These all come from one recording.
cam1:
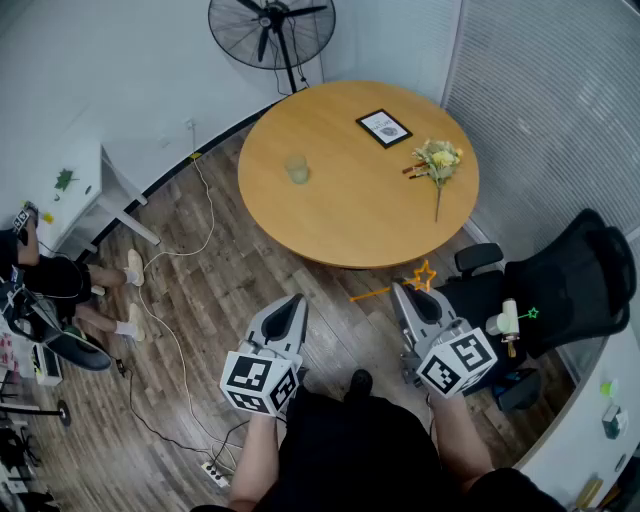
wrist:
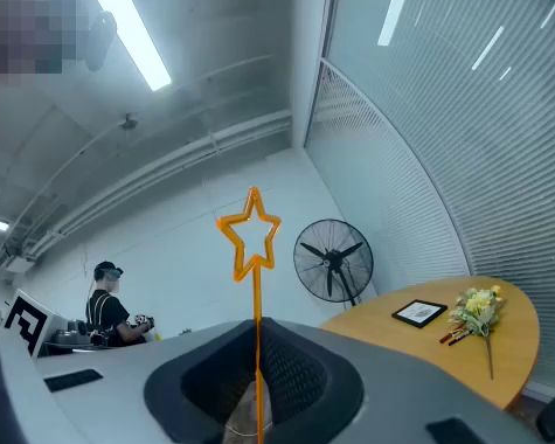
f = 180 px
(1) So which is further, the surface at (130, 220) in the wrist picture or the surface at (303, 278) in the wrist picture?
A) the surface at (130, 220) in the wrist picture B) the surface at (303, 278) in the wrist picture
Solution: A)
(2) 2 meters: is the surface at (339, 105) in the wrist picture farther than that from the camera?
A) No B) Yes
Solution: A)
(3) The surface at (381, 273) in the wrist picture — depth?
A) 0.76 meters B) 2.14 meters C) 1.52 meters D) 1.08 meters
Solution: C)
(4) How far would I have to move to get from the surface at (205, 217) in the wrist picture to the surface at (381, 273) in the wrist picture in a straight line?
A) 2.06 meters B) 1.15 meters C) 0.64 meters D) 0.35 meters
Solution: A)
